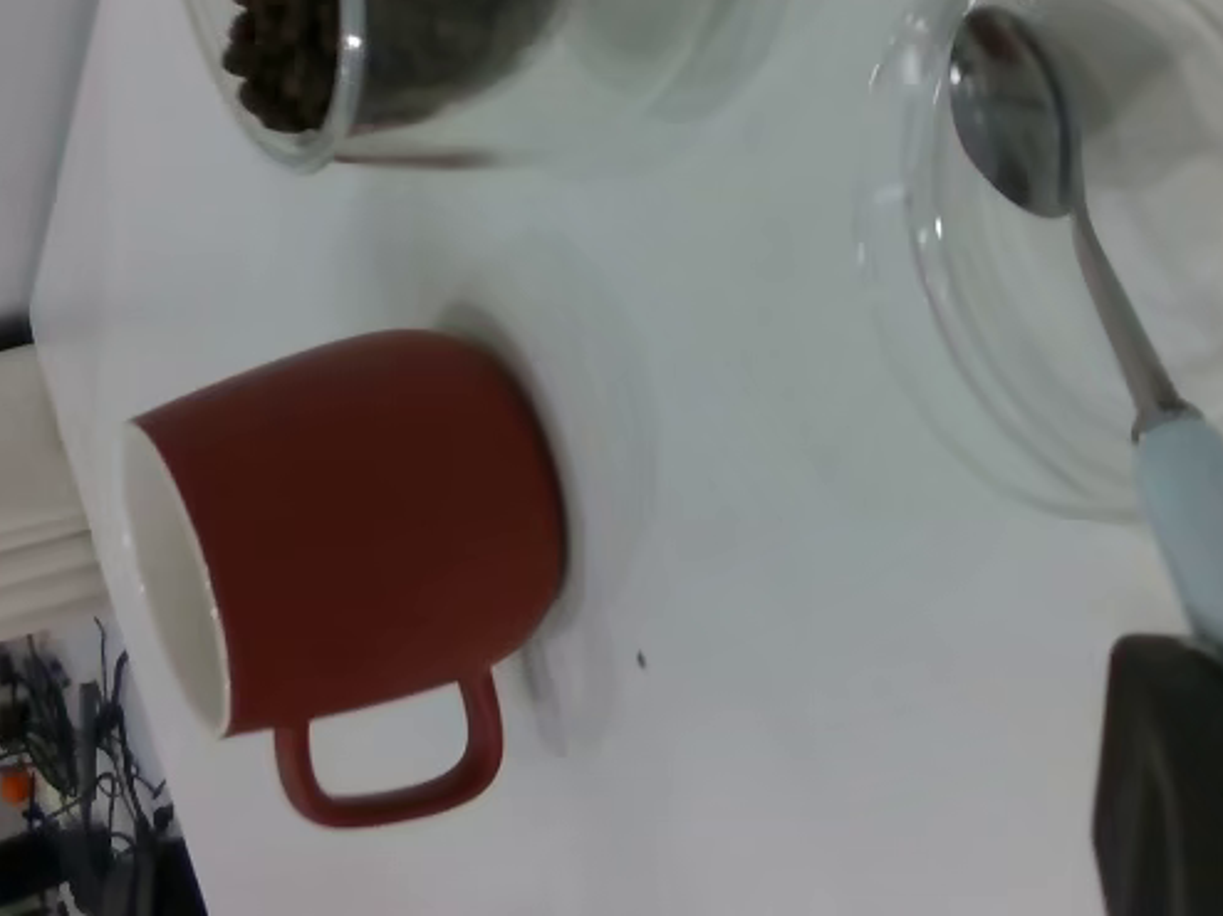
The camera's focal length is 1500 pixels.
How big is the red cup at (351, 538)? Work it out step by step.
True size ~ 12.4 cm
Endpoints: (299, 356), (430, 813)
Size in pixels = sqrt((430 - 299)**2 + (813 - 356)**2) = 475 px
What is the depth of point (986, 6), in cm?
21.7
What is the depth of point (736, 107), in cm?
27.6
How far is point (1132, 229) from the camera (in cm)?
20.6
